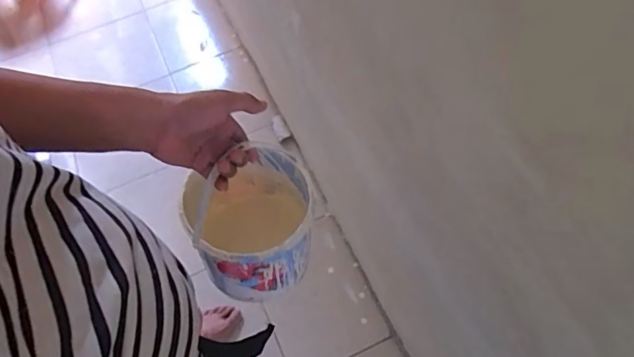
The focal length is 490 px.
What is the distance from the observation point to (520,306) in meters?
0.54

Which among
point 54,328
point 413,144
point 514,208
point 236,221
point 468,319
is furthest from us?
point 236,221

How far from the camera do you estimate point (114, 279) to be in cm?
33.7

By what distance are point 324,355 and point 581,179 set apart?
3.386 feet

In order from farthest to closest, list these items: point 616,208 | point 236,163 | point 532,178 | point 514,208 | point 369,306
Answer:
point 369,306, point 236,163, point 514,208, point 532,178, point 616,208

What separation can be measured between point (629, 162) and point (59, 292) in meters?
0.37

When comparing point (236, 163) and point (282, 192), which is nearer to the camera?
point (236, 163)

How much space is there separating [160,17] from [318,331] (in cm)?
167.8

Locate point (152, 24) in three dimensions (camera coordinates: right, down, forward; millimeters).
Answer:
(-767, -717, 2299)

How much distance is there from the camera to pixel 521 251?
48.3 centimetres

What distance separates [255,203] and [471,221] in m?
0.39

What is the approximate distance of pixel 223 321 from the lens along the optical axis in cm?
130.5

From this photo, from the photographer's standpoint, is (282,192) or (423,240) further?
(282,192)

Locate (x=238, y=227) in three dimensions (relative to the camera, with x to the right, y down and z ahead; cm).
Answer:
(-13.1, 8.2, 82.5)

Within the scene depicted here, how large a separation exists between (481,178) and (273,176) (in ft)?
1.24

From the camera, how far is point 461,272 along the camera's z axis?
656mm

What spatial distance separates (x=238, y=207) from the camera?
0.83 metres

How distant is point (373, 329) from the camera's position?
4.231 feet

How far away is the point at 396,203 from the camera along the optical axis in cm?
77.7

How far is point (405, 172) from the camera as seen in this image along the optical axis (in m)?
0.69

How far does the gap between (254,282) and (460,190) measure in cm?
31.6

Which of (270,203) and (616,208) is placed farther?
(270,203)

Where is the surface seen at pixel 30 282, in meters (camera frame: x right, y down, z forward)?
(-0.170, 0.062, 0.294)
